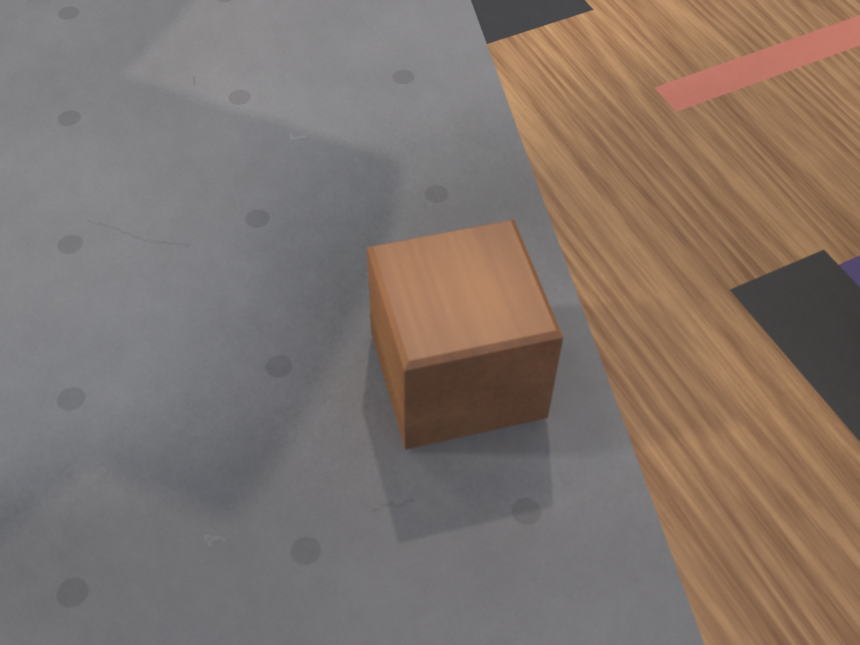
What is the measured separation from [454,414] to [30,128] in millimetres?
160

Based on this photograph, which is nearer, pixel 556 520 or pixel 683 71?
pixel 556 520

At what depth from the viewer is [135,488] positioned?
0.24m

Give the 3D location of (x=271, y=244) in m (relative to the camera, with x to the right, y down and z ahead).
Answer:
(-0.042, -0.021, 0.289)

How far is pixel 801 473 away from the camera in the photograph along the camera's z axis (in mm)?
250

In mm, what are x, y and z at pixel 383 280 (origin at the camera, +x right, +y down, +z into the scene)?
(-10, -9, 237)

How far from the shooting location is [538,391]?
24.5cm

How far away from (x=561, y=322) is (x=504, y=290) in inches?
1.69

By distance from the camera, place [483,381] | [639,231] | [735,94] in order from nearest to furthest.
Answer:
[483,381] → [639,231] → [735,94]

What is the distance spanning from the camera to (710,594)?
23.2cm

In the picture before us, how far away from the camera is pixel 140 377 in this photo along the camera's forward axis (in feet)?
0.86

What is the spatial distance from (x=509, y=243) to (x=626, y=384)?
49 mm

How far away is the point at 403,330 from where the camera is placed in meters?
0.23

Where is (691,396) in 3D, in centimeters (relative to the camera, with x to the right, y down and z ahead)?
(6.3, 1.8, 26.2)

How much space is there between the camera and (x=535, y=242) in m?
0.29

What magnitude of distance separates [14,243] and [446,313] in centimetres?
12.8

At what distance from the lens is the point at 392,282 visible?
23.7 cm

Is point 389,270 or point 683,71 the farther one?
point 683,71

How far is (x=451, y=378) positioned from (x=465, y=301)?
0.056 feet

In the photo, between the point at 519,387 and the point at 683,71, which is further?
the point at 683,71

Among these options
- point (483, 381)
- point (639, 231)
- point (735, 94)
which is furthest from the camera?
point (735, 94)

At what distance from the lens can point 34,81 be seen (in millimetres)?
326

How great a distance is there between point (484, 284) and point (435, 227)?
6.0 cm
